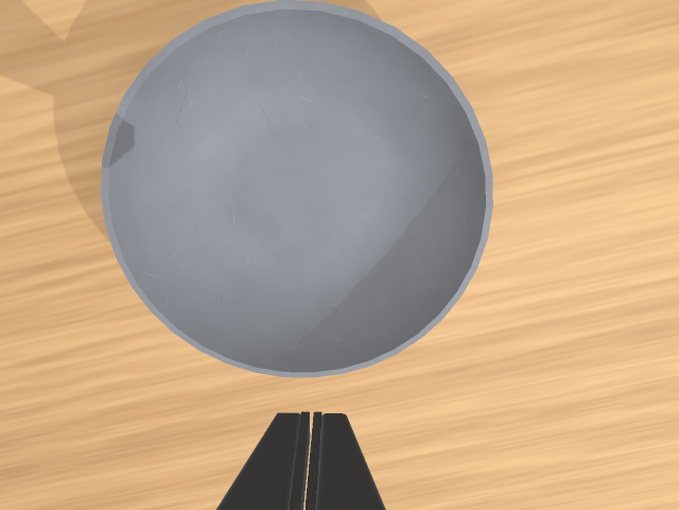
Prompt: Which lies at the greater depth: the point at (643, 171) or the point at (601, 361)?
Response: point at (601, 361)

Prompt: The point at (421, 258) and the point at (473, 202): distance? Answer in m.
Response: 0.039

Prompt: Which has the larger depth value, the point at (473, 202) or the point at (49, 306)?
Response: point at (49, 306)

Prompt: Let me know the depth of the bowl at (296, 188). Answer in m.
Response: 0.231

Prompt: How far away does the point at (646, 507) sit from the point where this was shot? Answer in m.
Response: 0.324

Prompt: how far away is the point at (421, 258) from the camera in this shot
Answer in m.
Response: 0.233

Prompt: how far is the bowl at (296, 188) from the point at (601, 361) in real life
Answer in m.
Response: 0.198

